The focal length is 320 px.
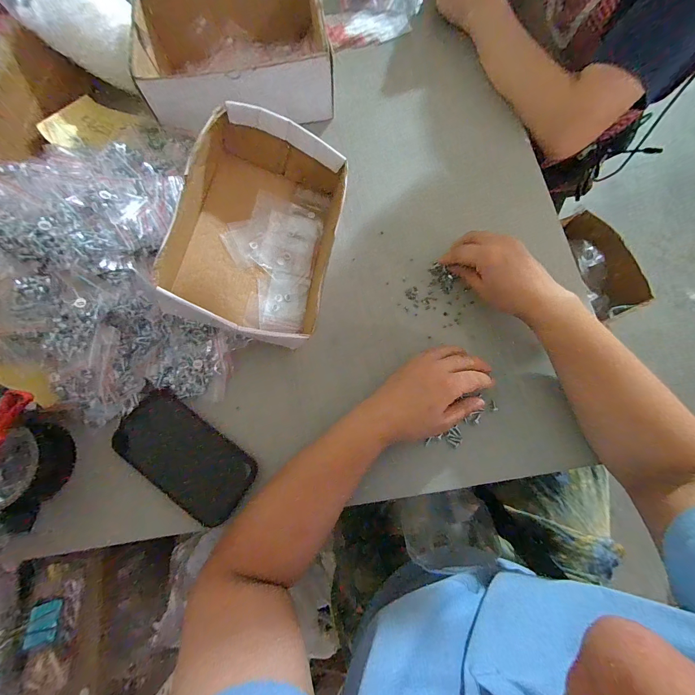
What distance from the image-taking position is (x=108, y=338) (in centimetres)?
34.3

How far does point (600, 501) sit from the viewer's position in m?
0.48

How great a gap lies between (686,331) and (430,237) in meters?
1.70

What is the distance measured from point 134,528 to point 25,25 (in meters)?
0.68

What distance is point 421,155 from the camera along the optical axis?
0.46m

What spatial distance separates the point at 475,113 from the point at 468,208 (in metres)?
0.16

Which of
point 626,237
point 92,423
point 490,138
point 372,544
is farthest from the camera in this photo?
point 626,237

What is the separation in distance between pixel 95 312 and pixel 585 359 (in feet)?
1.68

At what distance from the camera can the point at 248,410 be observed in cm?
38.2

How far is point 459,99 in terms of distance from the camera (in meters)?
0.48

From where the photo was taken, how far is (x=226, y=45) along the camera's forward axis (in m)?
0.50

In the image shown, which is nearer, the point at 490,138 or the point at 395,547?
the point at 395,547

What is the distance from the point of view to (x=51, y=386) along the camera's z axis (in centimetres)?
35.8

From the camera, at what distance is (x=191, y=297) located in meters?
0.35

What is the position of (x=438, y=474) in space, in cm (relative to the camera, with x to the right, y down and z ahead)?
(10.2, 14.3, 35.4)

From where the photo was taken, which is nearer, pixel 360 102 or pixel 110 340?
pixel 110 340

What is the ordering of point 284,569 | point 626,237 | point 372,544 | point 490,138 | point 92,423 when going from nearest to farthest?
point 284,569
point 372,544
point 92,423
point 490,138
point 626,237

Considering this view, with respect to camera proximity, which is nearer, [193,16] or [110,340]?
[110,340]

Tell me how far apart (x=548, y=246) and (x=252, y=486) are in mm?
476

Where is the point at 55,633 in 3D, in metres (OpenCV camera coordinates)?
(-0.346, 0.338, 0.373)

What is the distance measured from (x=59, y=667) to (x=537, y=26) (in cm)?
126.7

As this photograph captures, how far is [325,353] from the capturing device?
15.36 inches

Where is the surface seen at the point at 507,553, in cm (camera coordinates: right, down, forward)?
(24.9, 32.2, 49.3)
